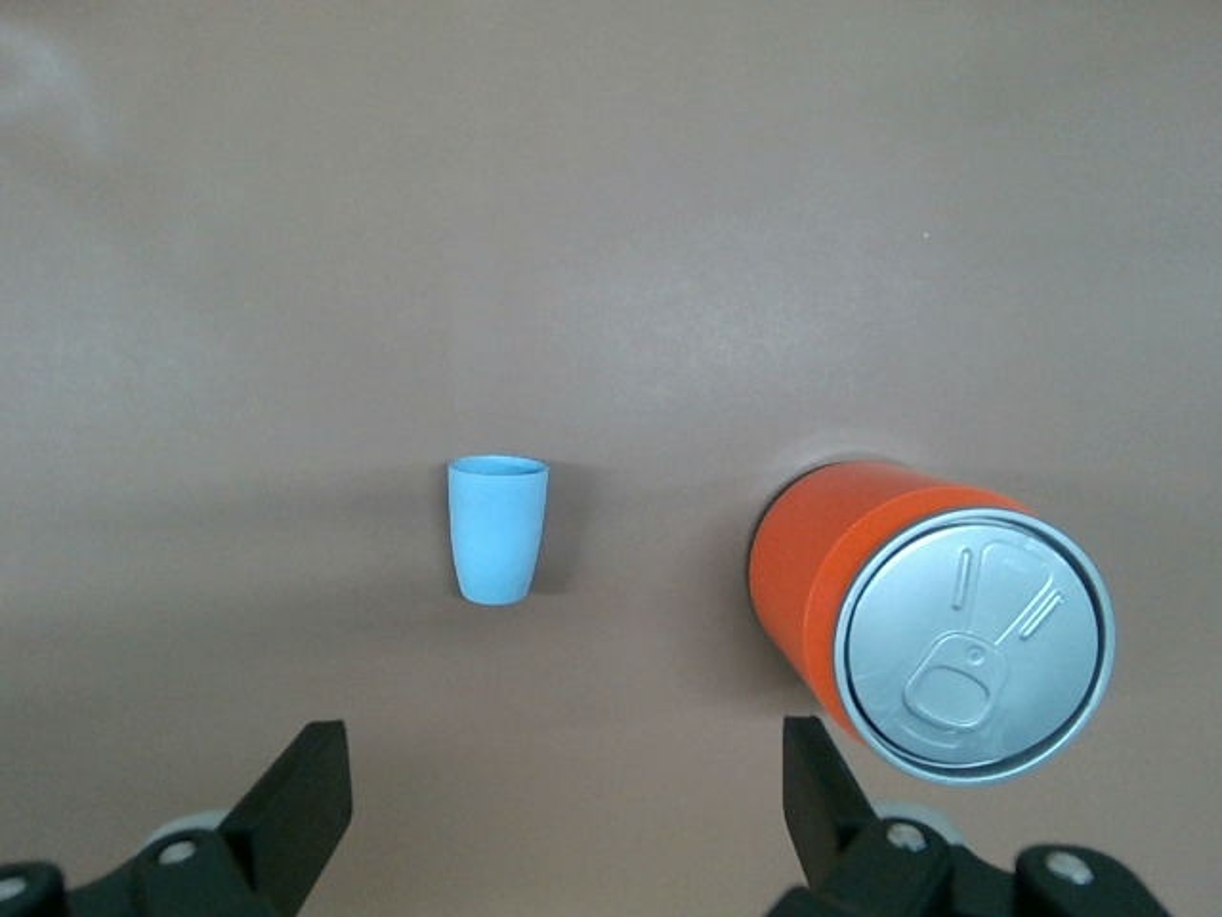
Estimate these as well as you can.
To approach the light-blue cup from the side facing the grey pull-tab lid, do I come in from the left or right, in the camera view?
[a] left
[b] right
b
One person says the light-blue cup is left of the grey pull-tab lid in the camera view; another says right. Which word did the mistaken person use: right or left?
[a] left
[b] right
b
